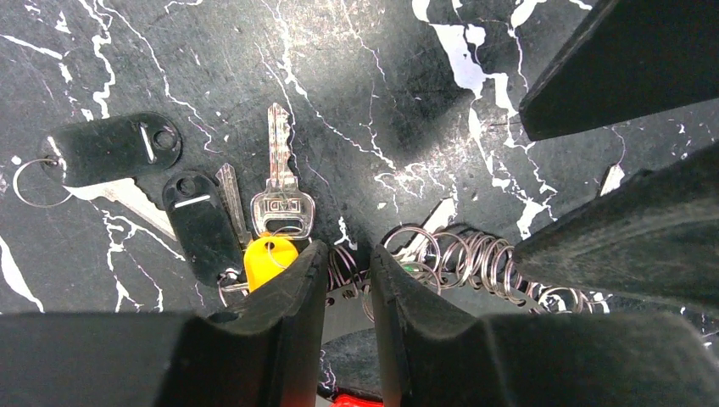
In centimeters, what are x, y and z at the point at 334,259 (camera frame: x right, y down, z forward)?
(-0.8, 2.2, 15.6)

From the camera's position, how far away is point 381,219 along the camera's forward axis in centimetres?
15.3

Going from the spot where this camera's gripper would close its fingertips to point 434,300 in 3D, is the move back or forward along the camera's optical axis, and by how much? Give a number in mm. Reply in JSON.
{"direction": "back", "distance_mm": 63}

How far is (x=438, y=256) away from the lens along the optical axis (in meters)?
0.16

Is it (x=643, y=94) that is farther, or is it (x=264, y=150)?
(x=264, y=150)

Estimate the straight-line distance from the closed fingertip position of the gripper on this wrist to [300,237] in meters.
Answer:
0.02

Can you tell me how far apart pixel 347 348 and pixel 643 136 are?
16.0cm

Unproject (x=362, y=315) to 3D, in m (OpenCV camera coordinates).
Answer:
(0.004, 0.048, 0.163)

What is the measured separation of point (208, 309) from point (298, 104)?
9.5 cm

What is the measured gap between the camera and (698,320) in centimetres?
18.8

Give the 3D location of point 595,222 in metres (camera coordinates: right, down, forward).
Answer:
(0.041, 0.003, 0.061)

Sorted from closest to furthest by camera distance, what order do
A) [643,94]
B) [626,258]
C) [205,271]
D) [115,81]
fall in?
[626,258], [643,94], [115,81], [205,271]

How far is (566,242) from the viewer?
6.6 centimetres

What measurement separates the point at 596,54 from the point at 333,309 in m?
0.13

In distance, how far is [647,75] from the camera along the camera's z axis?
0.08 m

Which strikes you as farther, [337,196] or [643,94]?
[337,196]

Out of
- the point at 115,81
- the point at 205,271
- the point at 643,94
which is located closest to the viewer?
the point at 643,94

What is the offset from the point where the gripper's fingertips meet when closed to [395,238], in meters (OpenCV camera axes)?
(0.021, -0.004, 0.007)

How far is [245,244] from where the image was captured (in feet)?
0.49

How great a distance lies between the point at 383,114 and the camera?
5.54 inches

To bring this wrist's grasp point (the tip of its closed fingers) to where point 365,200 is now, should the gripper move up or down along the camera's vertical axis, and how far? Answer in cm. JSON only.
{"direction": "up", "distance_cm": 2.0}

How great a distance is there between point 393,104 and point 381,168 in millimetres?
25

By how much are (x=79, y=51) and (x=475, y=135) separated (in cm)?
14.7

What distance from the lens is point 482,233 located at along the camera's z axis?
0.521 ft

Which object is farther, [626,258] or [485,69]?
[485,69]

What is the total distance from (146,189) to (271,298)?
0.08m

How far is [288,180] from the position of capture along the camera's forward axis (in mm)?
144
